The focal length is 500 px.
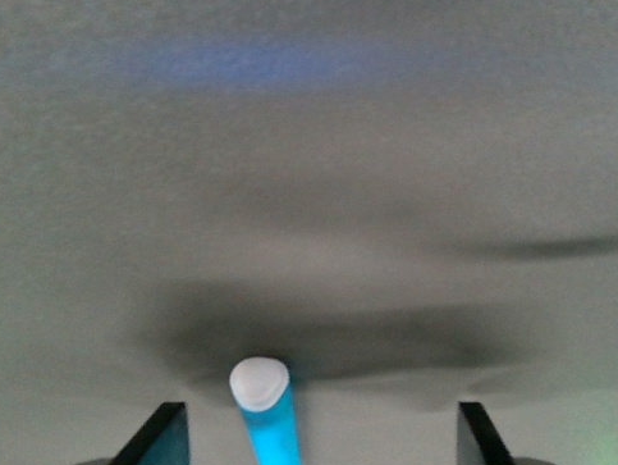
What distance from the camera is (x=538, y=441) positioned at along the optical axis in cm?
17.1

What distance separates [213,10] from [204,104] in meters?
0.014

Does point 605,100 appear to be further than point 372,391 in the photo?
No

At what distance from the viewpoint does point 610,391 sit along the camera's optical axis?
139 mm

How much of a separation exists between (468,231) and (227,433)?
0.127 m

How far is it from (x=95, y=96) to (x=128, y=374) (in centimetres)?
9.4

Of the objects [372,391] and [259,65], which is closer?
[259,65]

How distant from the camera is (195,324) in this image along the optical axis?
120 mm

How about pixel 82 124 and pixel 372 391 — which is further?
pixel 372 391

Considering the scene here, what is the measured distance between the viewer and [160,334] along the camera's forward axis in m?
0.125

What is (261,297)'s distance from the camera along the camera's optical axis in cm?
11.0

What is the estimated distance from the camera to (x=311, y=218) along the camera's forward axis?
90mm

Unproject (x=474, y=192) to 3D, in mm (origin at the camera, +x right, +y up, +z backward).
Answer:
(28, 7, -83)

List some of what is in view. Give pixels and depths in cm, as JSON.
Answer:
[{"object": "blue marker", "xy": [271, 445], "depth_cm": 14.2}]

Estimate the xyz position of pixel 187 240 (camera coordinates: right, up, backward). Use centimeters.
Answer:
(-2.3, -0.2, -9.7)

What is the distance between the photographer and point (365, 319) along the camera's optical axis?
4.53 inches

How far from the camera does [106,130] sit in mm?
78

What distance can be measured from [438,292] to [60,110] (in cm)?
7.7
